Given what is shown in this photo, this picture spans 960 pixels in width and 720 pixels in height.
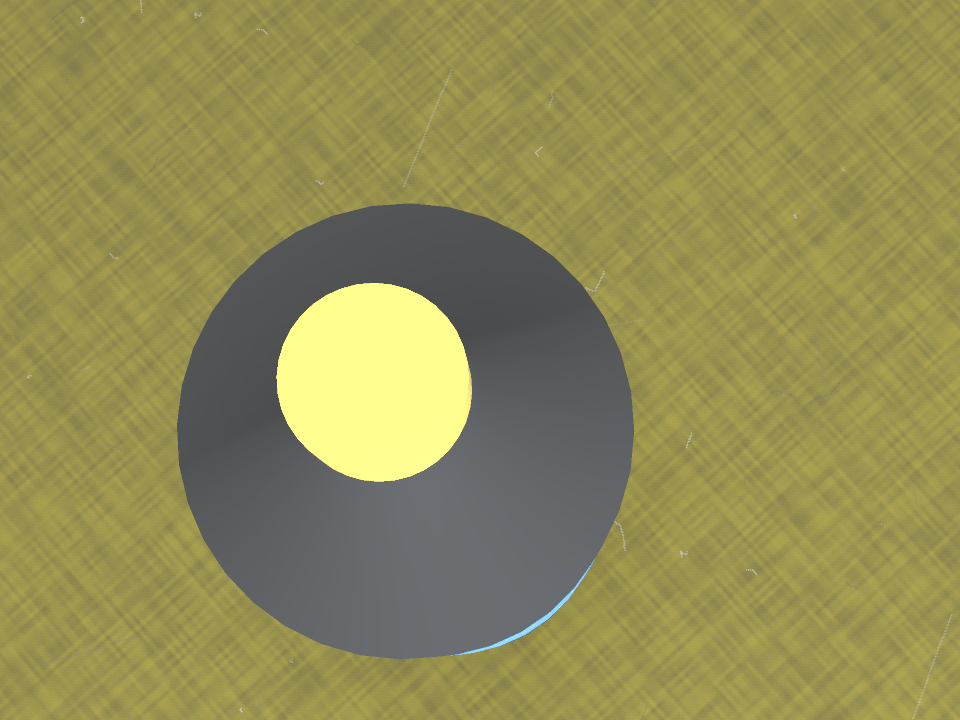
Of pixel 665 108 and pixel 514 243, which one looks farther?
pixel 665 108

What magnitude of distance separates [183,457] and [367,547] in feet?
0.177

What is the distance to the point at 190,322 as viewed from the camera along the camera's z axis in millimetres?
652

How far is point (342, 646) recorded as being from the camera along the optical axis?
405 millimetres

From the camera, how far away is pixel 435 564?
37.9 cm

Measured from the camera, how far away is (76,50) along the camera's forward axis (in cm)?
66.4

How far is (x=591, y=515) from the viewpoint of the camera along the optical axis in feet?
1.314

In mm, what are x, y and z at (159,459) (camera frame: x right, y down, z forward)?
(-97, 30, 647)

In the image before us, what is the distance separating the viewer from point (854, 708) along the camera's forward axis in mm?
631

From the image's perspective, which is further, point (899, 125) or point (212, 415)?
point (899, 125)

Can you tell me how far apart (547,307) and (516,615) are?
58 mm

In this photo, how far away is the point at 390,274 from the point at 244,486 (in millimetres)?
47

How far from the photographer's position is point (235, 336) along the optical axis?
396mm

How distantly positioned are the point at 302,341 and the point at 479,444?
0.137 feet

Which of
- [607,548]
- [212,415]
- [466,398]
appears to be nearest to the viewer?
[466,398]

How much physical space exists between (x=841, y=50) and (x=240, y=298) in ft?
1.006

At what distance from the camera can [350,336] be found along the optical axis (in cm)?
33.5

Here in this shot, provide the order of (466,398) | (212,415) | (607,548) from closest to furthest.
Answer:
1. (466,398)
2. (212,415)
3. (607,548)

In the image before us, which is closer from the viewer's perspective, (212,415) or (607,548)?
(212,415)

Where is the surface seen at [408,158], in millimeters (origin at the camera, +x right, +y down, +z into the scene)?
(-22, -62, 657)

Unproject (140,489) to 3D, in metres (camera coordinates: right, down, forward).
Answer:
(-0.102, 0.039, 0.646)

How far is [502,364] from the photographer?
369mm

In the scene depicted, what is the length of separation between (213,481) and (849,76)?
325 millimetres
